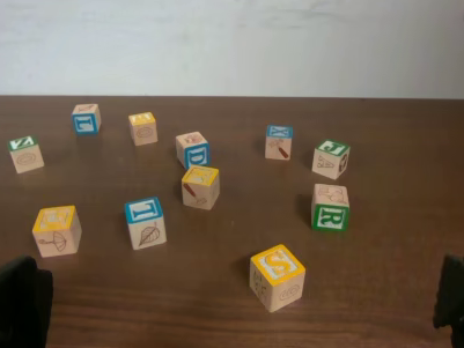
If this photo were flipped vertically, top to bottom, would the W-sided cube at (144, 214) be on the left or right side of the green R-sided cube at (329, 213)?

left

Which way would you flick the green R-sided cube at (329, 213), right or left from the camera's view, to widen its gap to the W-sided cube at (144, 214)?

right

